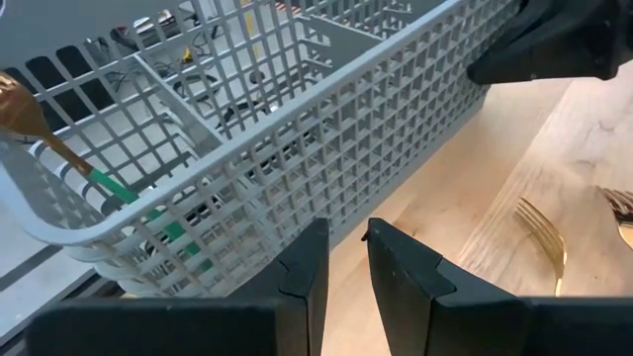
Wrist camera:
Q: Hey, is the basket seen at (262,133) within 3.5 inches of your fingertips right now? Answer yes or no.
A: yes
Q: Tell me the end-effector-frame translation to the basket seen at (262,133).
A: 1.2 inches left / 1.2 inches up / 0.9 inches forward
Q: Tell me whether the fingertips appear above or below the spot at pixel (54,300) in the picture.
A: above
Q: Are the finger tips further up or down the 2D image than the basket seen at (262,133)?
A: down
